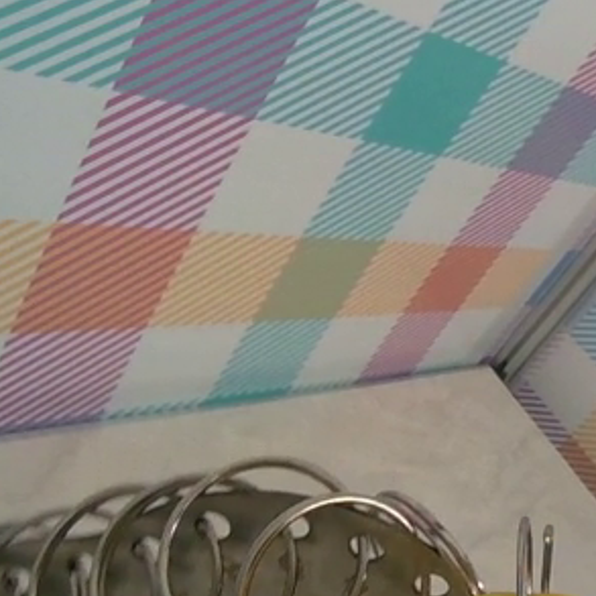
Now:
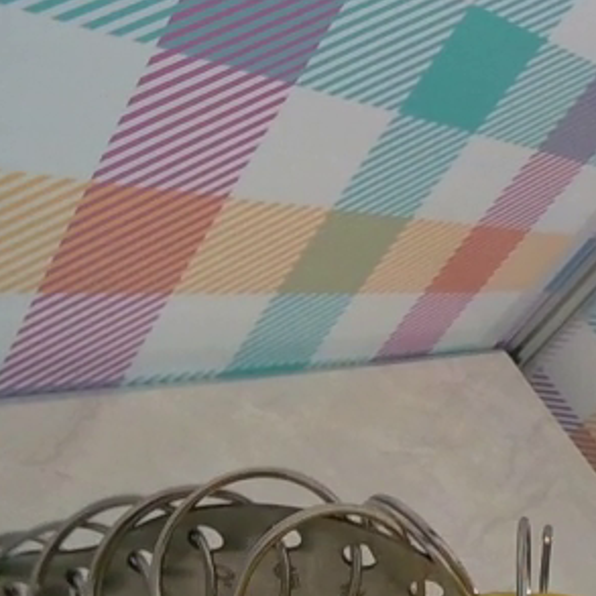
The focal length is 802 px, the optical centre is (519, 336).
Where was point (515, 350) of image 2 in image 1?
[500, 365]
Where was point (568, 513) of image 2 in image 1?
[556, 526]
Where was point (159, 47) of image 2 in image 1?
[115, 91]
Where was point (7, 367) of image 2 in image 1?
out of view
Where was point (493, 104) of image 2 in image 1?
[457, 127]
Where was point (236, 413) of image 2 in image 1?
[218, 442]
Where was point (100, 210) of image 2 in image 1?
[68, 250]
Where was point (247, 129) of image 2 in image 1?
[210, 164]
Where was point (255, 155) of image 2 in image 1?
[220, 189]
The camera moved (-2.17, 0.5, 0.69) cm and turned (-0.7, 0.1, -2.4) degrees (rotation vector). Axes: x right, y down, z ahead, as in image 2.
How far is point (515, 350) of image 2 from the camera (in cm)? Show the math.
In image 1: (500, 365)
Lens distortion: small
With the camera's turn undone = (500, 365) rotated by (0.7, -0.1, 2.4) degrees = (498, 354)
Shift in x = 498 - 515 = -17 px
Pixels from centre = 498 - 519 = -21 px
Depth = (focal length * move right - pixels from centre * move ahead) / shift = (802 * (-2.17) - (-21) * 0.69) / (-17) = (-1740.34 - (-14.49)) / (-17) = -1725.85 / (-17) = 101.5 cm
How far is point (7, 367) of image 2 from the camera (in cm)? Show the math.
In image 1: out of view, so can't triangulate
Depth ~ 49.9 cm
